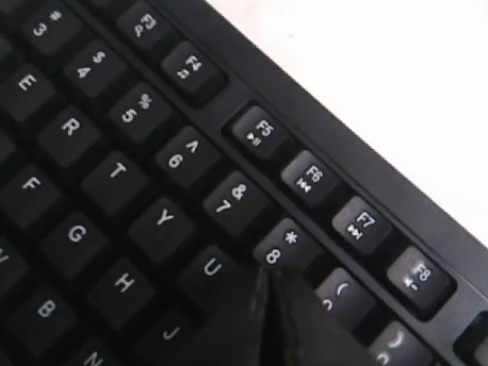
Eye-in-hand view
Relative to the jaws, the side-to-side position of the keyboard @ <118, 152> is 1.6 in to the left.
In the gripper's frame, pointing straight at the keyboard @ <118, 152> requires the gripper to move up.
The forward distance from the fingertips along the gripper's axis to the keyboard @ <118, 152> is 1.6 in.
